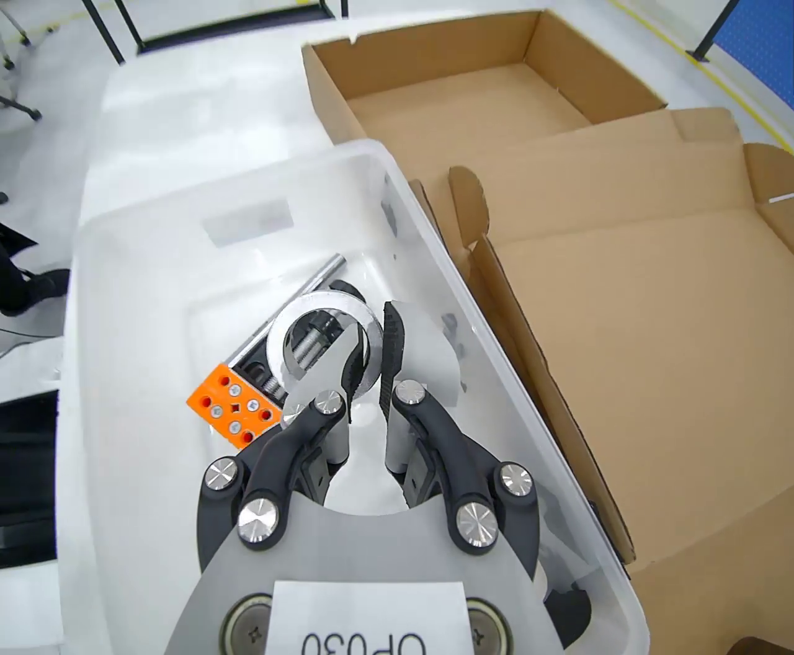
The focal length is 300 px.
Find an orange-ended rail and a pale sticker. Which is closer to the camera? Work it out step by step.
Orange-ended rail: at (232, 407), depth ≈ 18.1 cm
Pale sticker: at (247, 219), depth ≈ 21.4 cm
Comparison: 18.1 < 21.4
Answer: orange-ended rail
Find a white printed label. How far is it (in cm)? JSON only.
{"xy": [366, 614], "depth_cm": 4.7}
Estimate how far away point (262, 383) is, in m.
0.210
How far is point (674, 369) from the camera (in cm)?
17.9
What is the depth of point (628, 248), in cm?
22.1
